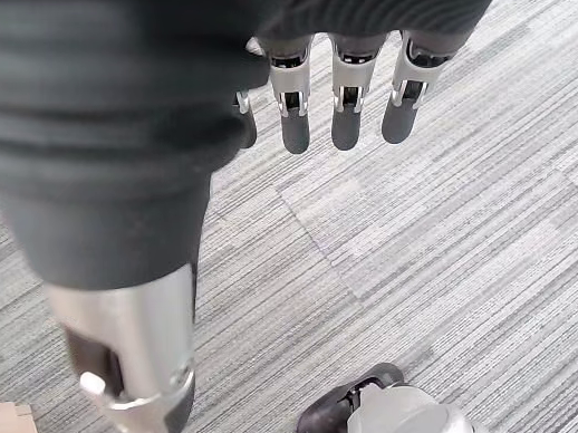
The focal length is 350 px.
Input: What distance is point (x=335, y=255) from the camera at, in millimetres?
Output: 612 mm
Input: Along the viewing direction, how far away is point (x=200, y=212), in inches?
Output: 2.8 in
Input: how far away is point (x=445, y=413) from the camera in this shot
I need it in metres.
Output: 0.257 m
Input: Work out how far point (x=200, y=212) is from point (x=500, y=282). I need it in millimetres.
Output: 643 mm
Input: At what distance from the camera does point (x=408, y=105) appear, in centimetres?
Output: 16.2 cm
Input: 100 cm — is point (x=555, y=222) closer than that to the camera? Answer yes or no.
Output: yes
